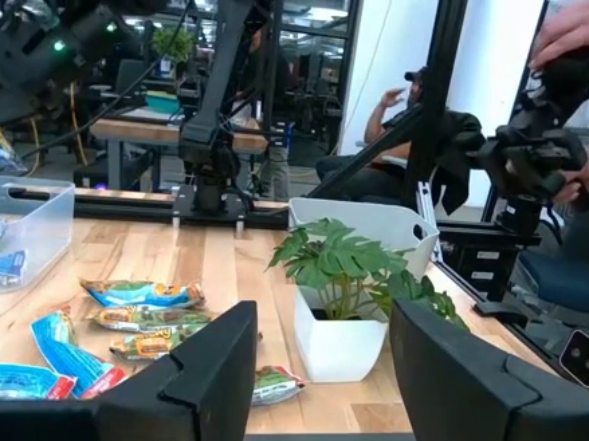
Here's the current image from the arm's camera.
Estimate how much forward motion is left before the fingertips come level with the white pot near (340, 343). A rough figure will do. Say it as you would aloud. twenty-two centimetres
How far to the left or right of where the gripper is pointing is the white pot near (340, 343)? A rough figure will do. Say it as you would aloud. right by three centimetres
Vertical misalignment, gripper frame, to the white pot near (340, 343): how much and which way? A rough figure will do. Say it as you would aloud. down by fifteen centimetres
